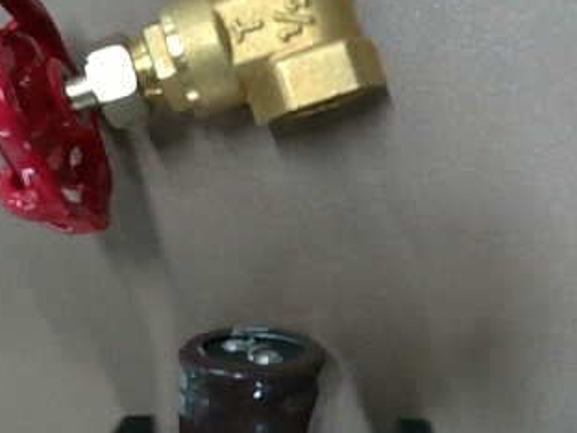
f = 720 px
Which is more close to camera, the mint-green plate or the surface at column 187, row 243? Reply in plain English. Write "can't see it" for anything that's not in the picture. can't see it
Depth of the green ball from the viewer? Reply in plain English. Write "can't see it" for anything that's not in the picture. can't see it
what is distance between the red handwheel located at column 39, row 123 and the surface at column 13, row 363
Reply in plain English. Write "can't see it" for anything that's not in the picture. 77 mm
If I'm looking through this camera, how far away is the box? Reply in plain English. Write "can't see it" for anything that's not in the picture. can't see it
